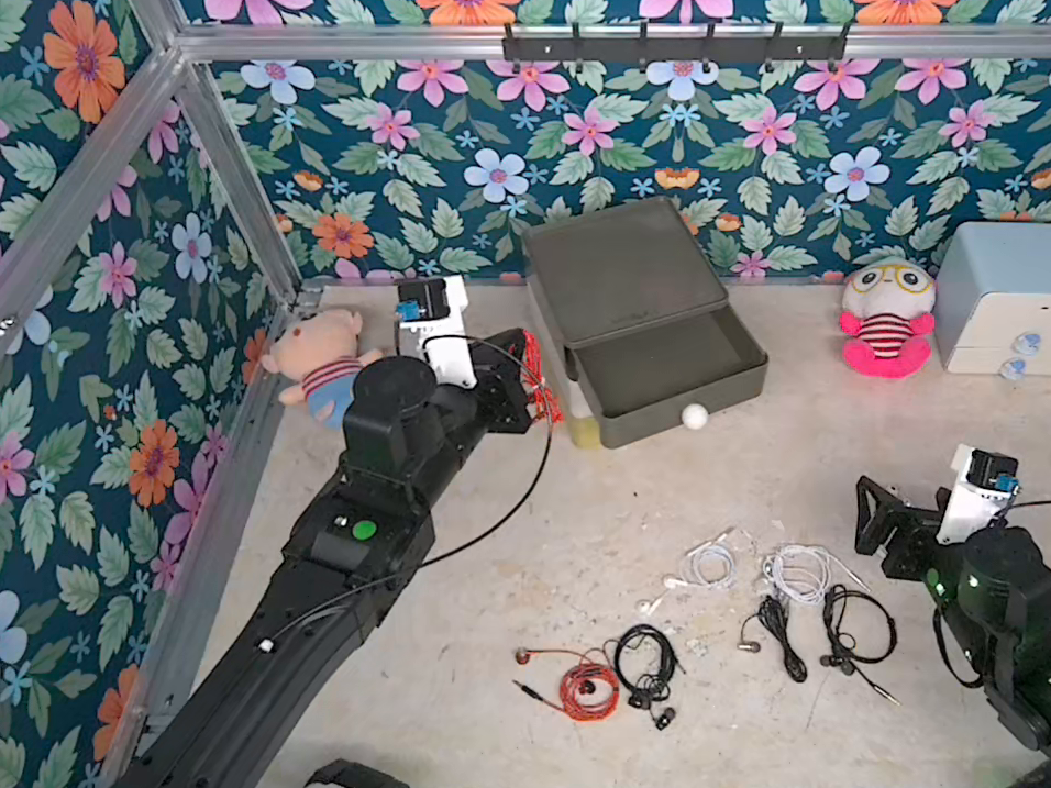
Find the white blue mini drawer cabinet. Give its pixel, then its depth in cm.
(1011, 300), 100.6 cm
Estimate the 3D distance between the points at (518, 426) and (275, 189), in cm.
68.6
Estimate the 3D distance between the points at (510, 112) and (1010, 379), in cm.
76.1
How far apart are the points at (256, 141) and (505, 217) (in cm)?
34.4
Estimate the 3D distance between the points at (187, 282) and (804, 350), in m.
0.826
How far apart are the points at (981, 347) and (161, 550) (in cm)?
105.8
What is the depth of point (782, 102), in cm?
103.6
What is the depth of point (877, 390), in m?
1.104
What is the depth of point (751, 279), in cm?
126.3
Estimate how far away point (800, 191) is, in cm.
114.3
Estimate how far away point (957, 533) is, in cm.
73.4
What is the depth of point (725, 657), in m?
0.873
